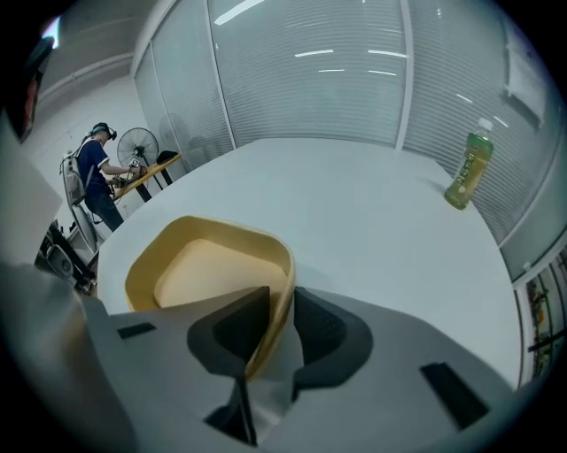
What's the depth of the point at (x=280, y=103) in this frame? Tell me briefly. I'd say 0.596 metres.
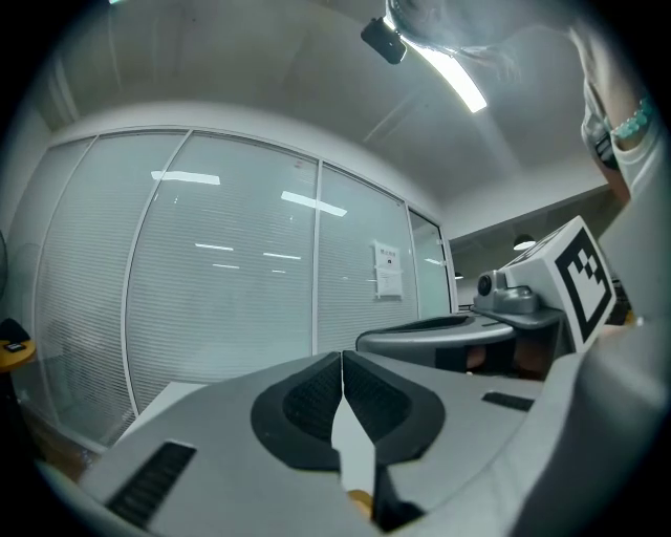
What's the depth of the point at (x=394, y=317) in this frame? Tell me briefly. I'd say 1.233 metres.
